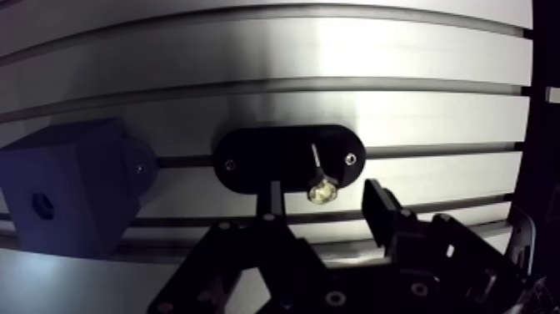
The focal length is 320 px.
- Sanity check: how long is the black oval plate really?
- Around 4.1 inches
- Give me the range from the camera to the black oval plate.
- Around 8.2 inches
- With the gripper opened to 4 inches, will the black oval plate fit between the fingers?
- Yes
